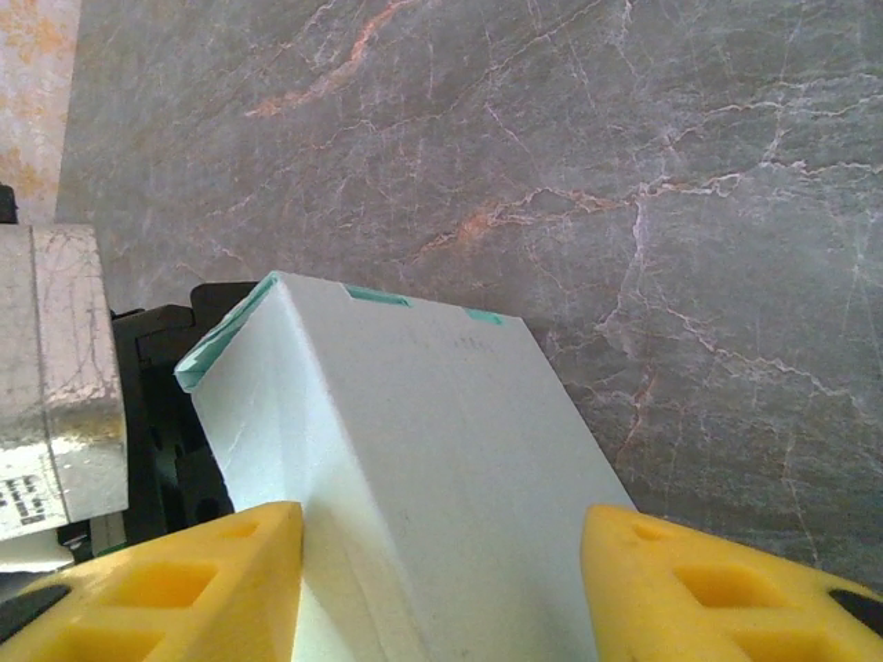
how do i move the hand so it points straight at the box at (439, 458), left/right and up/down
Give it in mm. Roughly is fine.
2 mm to the left / 4 mm up

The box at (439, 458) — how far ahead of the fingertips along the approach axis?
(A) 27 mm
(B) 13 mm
(B) 13 mm

